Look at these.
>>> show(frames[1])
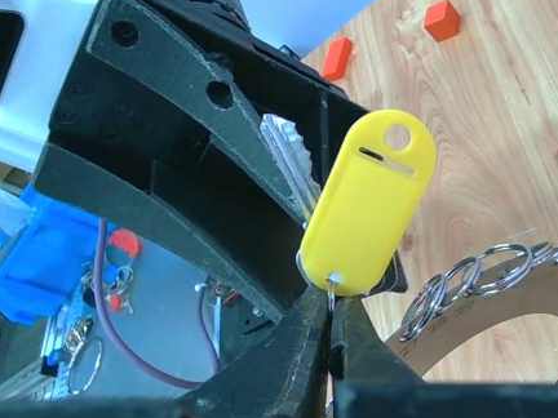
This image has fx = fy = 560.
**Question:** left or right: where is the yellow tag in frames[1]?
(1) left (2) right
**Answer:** 2

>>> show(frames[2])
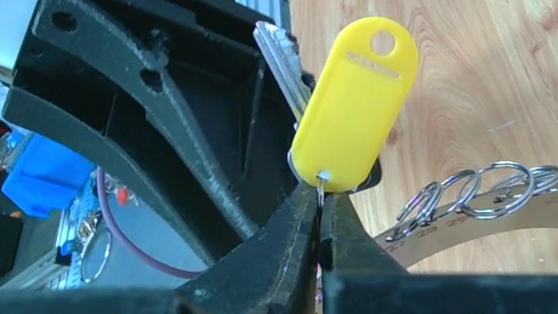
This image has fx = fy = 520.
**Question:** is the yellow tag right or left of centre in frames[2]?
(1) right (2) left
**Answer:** 1

